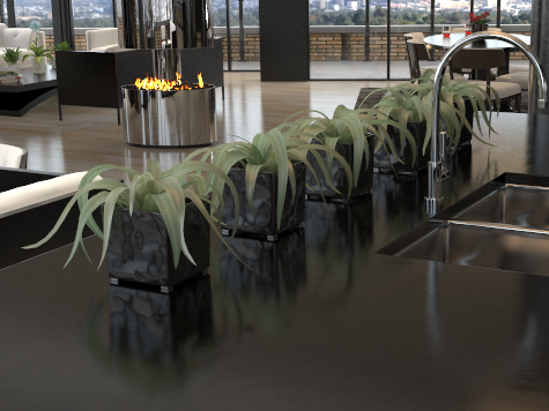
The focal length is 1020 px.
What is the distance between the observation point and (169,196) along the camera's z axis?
5.91ft

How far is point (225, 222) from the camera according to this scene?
2.26 m

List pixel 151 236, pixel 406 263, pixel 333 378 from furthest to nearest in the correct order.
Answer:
pixel 406 263 > pixel 151 236 > pixel 333 378

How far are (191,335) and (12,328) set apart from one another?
31cm

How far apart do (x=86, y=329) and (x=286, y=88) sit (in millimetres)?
11795

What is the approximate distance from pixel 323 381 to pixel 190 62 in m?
10.4

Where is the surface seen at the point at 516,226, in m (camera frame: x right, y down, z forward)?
(0.57, 0.05, 2.38)

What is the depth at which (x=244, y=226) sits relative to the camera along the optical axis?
2.23 m

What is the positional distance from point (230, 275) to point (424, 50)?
338 inches

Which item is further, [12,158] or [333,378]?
[12,158]

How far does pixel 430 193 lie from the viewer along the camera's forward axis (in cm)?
246

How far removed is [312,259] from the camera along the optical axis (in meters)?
2.05

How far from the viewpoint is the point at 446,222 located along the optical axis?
8.03 feet

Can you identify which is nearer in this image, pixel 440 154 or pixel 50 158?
pixel 440 154

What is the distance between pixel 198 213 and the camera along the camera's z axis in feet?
6.31

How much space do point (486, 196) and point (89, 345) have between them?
4.60ft

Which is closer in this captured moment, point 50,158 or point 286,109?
point 50,158

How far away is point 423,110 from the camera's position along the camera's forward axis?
2.78 meters

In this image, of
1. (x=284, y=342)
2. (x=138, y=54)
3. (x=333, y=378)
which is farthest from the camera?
(x=138, y=54)

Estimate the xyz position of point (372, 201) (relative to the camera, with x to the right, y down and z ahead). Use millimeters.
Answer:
(243, -10, 2521)

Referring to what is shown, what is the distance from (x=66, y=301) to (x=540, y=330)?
82 centimetres

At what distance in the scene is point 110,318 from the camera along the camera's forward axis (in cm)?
174

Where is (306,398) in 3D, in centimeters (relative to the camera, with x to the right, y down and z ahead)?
(4, 27, 140)
